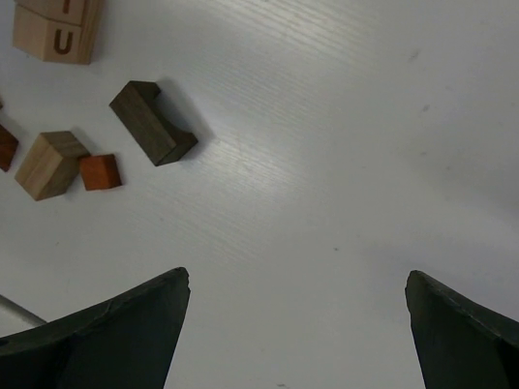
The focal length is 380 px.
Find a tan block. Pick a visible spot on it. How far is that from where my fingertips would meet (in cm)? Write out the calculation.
Where the fingertips would meet: at (296, 277), depth ≈ 14.9 cm
Tan block: at (53, 41), depth ≈ 27.9 cm
Forward = object depth - fingertip depth = 27.9 - 14.9 = 13.0 cm
Right of the fingertips ≈ -18.5 cm
Down from the fingertips ≈ -15.9 cm
Total distance = √(forward² + right² + down²) = √(13.0² + (-18.5)² + (-15.9)²) = 27.6 cm
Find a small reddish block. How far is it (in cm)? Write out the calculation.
Location: (99, 169)
Edge pixels: (81, 176), (117, 169)
Size in pixels = √((117 - 81)² + (176 - 169)²) = 37 px
True size ≈ 3.3 cm
Distance from the camera = focal length × true size / size in pixels = 380 × 3.3 / 37 = 33.9 cm
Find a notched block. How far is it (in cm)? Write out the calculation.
Location: (48, 169)
Edge pixels: (32, 197), (71, 133)
Size in pixels = √((71 - 32)² + (197 - 133)²) = 75 px
True size ≈ 6.8 cm
Distance from the camera = focal length × true size / size in pixels = 380 × 6.8 / 75 = 34.5 cm
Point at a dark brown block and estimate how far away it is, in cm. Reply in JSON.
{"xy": [163, 140], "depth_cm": 29.0}
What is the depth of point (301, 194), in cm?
30.3
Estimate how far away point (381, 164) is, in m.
0.279
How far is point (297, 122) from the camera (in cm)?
28.6
